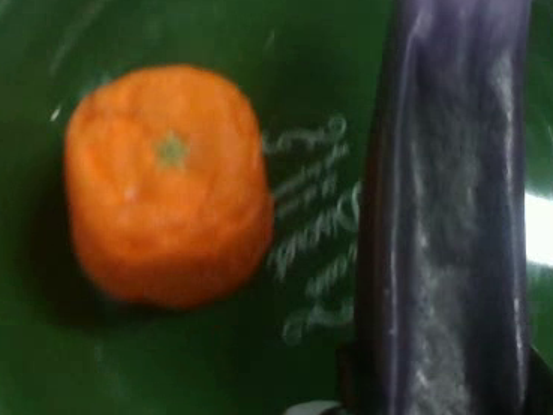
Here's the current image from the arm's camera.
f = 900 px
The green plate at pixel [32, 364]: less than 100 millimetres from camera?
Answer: No
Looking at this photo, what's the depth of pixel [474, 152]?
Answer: 16.5 centimetres
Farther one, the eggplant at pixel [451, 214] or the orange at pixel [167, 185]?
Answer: The orange
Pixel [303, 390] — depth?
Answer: 25.4 centimetres
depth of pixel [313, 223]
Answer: 26.4 centimetres
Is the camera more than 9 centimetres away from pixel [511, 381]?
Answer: Yes
